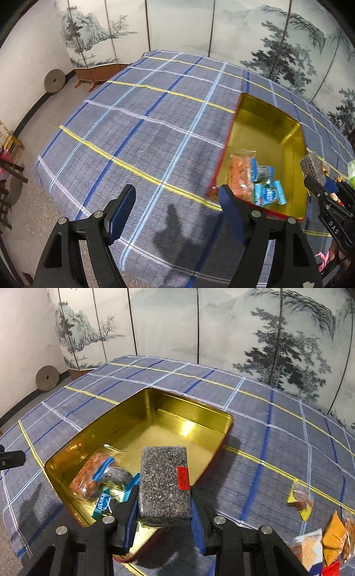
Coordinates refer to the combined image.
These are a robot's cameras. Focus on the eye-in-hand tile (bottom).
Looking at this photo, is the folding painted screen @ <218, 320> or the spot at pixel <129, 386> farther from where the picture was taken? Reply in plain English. The folding painted screen @ <218, 320> is further away.
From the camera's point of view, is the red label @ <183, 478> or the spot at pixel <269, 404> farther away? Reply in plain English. Probably the spot at pixel <269, 404>.
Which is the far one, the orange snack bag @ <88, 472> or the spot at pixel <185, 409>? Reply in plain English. Farther: the spot at pixel <185, 409>
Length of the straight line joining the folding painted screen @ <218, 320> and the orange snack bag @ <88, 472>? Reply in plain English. Close to 996 mm.
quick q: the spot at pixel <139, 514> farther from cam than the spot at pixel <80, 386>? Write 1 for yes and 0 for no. 0
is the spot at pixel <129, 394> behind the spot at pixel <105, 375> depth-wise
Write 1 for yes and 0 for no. 0
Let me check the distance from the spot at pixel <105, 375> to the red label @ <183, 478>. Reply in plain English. Approximately 531 mm.
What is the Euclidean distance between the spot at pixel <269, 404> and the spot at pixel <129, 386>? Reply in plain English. The distance is about 376 mm.
